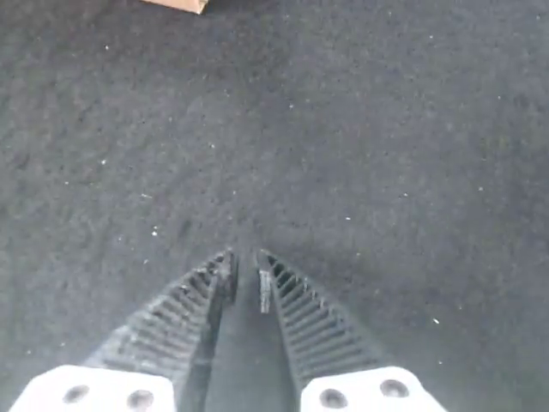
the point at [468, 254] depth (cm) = 14
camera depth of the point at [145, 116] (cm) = 14
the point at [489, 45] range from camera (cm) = 15
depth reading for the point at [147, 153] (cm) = 14
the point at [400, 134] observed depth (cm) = 14
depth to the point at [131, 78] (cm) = 14
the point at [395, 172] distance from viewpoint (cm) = 14
